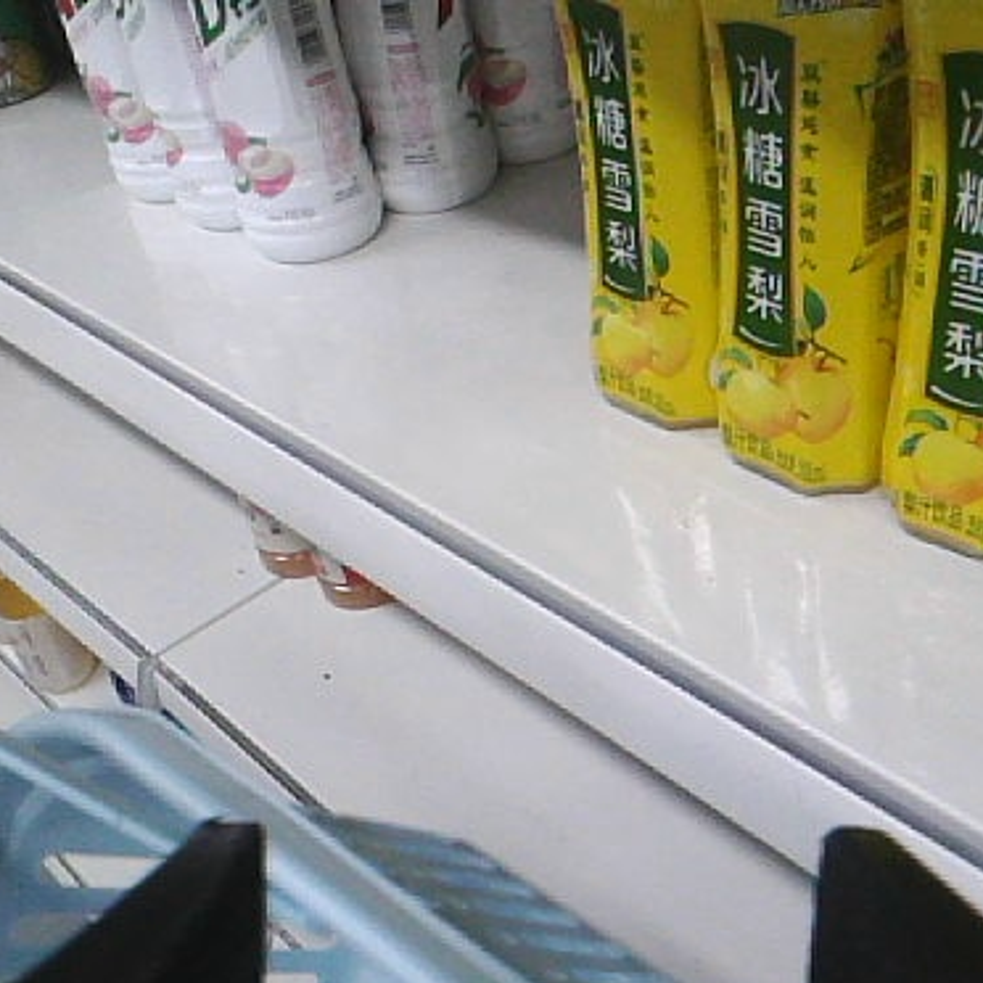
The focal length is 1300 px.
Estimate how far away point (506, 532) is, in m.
0.420
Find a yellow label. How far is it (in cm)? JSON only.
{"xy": [807, 77], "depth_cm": 31.8}
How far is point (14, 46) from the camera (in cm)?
87.0
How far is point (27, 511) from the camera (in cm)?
88.2
